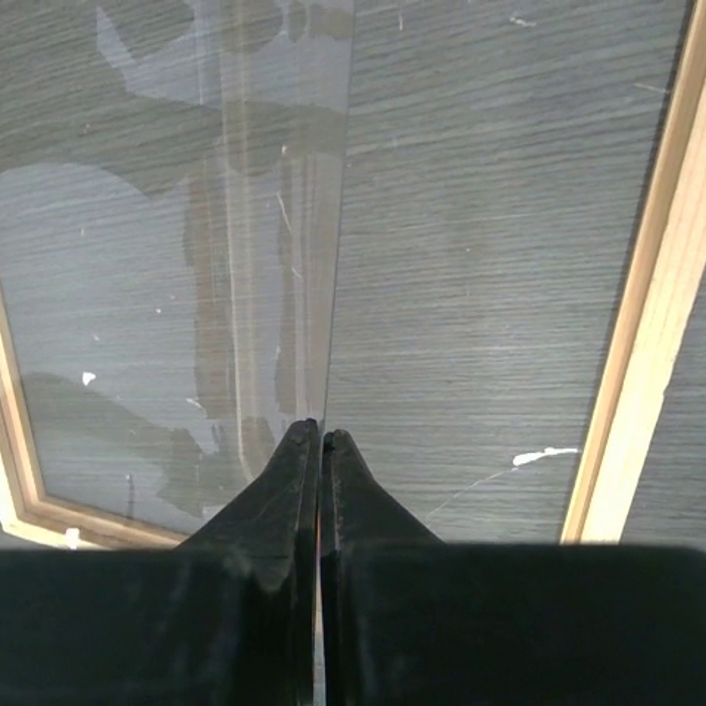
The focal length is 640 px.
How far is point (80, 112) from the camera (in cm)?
27.3
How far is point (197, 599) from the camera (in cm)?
3.2
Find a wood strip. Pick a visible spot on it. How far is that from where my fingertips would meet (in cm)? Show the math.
Where the fingertips would meet: at (320, 438), depth ≈ 14.9 cm
Wood strip: at (642, 330), depth ≈ 22.1 cm
Forward = object depth − fingertip depth = 22.1 − 14.9 = 7.2 cm
Right of the fingertips ≈ 11.1 cm
Down from the fingertips ≈ -2.9 cm
Total distance = √(forward² + right² + down²) = √(7.2² + 11.1² + (-2.9)²) = 13.5 cm
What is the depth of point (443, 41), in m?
0.216
